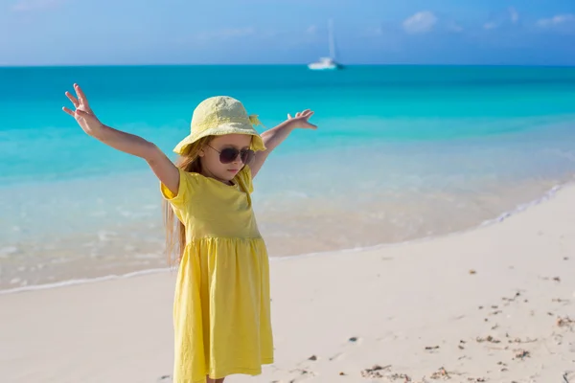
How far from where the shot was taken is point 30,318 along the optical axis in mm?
4699

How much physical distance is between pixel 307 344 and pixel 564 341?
4.80 feet

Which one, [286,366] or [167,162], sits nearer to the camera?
[167,162]

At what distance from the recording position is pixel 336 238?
686cm

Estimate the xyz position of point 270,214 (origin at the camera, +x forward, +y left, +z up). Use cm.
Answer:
(780, 19, -27)

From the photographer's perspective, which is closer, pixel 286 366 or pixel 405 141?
pixel 286 366

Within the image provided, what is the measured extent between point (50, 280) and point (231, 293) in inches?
140

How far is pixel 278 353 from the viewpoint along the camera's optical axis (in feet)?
12.8

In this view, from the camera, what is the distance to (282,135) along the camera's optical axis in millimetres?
3090

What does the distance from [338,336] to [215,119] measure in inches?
81.5

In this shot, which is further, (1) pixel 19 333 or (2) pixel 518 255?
(2) pixel 518 255

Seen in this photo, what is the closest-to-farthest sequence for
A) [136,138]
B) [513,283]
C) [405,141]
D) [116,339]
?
[136,138], [116,339], [513,283], [405,141]

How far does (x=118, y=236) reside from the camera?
6930 millimetres

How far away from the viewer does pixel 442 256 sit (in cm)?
597

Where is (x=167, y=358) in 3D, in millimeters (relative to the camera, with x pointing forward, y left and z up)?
(3932, 700, -974)

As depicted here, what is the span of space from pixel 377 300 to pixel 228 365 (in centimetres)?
247

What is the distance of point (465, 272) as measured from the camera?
17.7 feet

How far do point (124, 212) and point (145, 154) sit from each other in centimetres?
589

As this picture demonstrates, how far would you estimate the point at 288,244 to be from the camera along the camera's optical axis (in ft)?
21.7

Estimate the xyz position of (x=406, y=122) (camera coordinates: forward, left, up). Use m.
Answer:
(22.44, -3.97, 2.31)

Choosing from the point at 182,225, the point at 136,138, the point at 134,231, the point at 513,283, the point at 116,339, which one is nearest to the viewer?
the point at 136,138

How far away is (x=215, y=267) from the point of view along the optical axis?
2.49m

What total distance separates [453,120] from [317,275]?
1898cm
